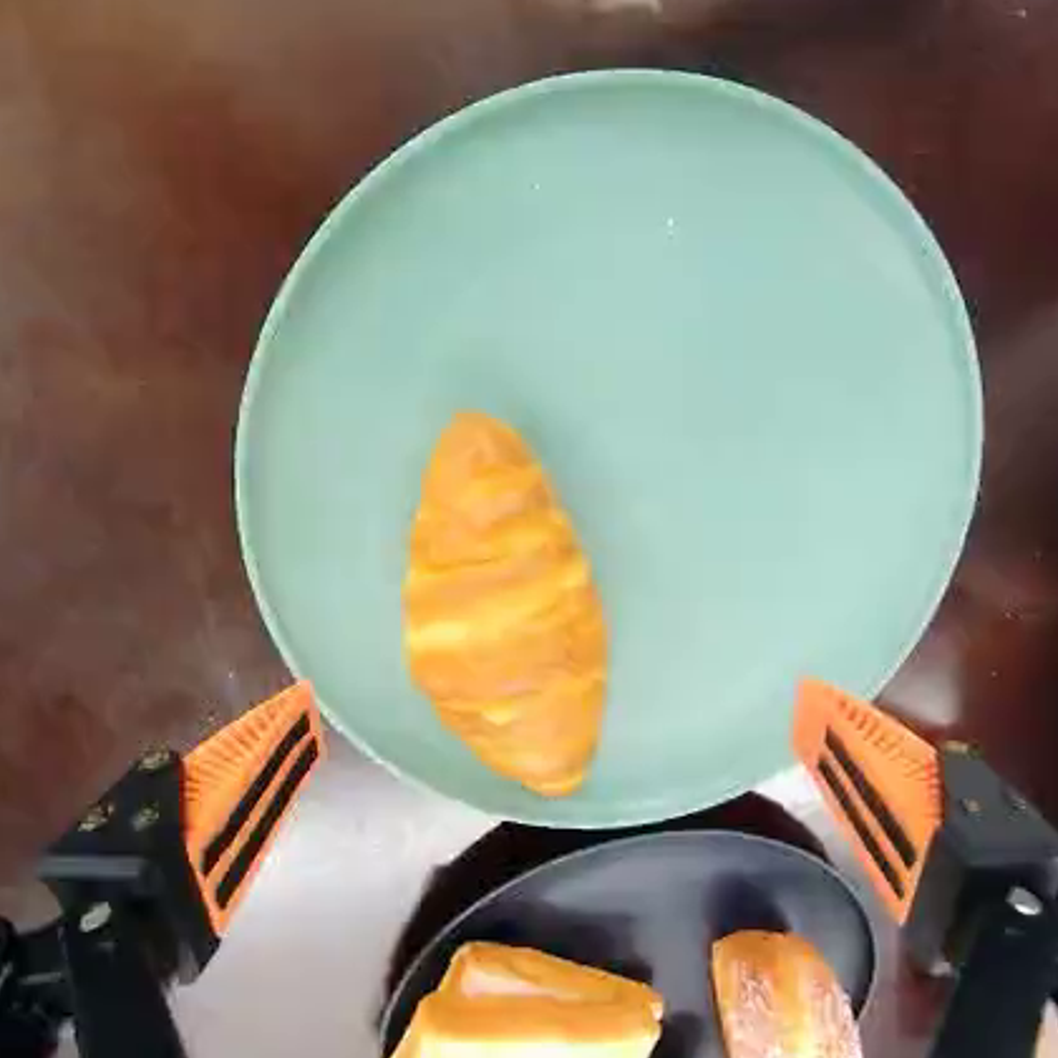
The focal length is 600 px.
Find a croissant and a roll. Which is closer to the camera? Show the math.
Croissant: pixel (502, 615), depth ≈ 18.5 cm
Roll: pixel (789, 1044), depth ≈ 26.4 cm
Compare the depths: 18.5 < 26.4
Closer to the camera: croissant
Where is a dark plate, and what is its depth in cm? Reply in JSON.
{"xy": [625, 900], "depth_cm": 28.8}
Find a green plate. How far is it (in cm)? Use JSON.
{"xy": [769, 437], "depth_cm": 21.6}
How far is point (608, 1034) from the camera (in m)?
0.263
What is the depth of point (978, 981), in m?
0.094
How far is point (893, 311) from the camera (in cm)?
19.7
